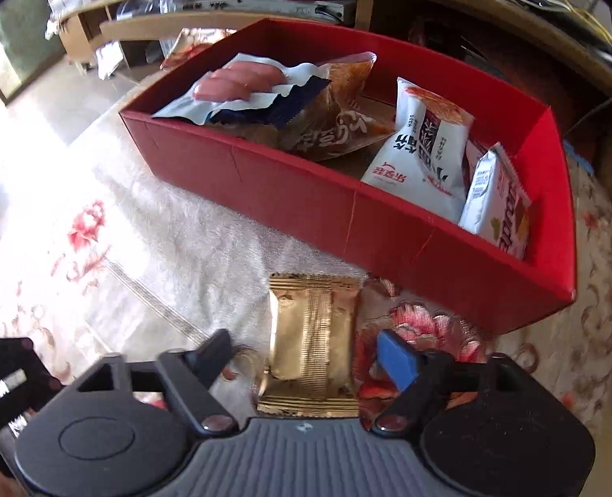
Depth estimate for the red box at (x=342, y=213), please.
13.4 cm
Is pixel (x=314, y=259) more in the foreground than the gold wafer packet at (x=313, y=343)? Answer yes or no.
no
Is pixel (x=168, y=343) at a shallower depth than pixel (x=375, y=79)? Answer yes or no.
yes
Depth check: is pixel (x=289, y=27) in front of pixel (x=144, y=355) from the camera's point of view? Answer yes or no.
no
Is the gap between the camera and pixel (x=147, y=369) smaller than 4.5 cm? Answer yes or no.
no
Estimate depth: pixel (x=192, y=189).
19.6 cm
